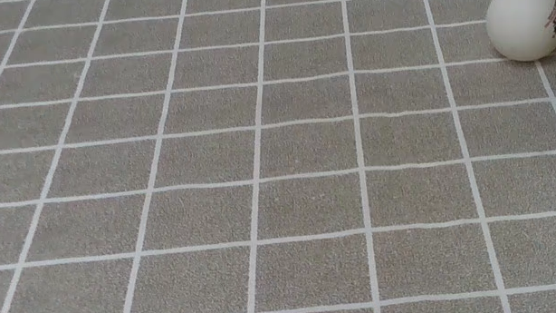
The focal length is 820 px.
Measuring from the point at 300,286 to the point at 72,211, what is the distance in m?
0.11

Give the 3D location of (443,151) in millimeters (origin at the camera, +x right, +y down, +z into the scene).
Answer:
(75, -3, 365)

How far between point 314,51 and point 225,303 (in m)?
0.18

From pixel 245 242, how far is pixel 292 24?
170mm

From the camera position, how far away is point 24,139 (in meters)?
0.41

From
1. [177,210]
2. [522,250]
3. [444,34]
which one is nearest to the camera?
[522,250]

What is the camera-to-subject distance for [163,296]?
1.046 feet

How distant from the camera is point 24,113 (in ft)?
1.40

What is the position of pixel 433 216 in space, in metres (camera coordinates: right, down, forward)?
(0.064, 0.025, 0.334)

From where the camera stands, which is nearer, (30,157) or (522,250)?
(522,250)

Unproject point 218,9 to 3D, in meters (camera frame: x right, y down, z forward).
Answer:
(-0.034, -0.085, 0.486)

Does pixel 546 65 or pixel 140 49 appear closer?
pixel 546 65

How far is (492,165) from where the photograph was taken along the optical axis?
13.92 inches

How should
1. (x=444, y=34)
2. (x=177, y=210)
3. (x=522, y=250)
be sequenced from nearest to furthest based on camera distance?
(x=522, y=250) < (x=177, y=210) < (x=444, y=34)

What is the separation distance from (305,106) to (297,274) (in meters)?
0.11

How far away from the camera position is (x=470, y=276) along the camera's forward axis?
0.31 meters

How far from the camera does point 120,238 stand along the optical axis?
1.137 feet

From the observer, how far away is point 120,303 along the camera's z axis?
319mm

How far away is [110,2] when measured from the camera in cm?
50.7

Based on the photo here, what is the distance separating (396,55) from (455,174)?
99 mm

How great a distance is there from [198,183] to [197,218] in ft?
0.07

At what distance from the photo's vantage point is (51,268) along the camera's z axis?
0.34 metres

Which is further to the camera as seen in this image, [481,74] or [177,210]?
[481,74]
